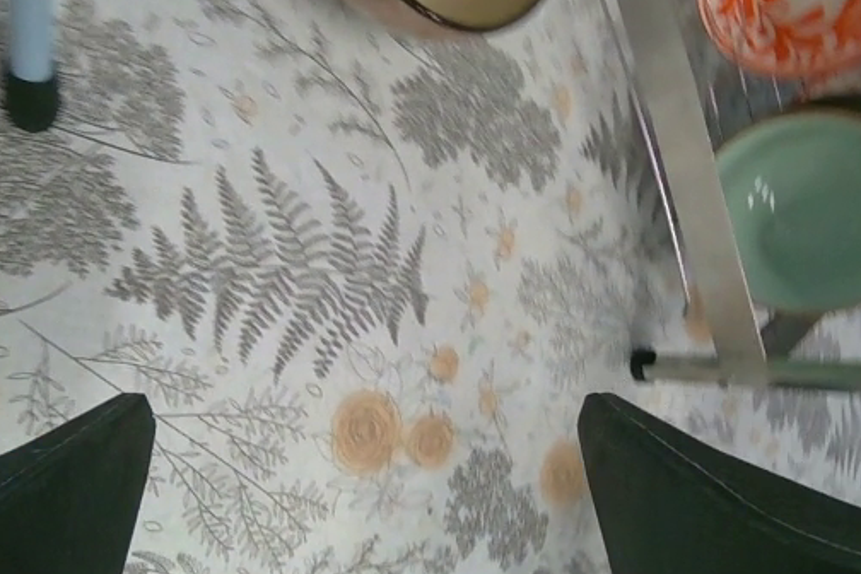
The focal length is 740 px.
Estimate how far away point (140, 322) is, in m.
0.291
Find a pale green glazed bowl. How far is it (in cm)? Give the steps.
Location: (822, 171)
Opposite edges: (807, 109), (858, 303)
Apparent size = √((858 - 807)² + (303 - 109)²) = 201 px
True size ≈ 11.2 cm
Depth = focal length × true size / apparent size = 740 × 11.2 / 201 = 41.2 cm
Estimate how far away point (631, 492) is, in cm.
12.2
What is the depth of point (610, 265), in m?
0.456
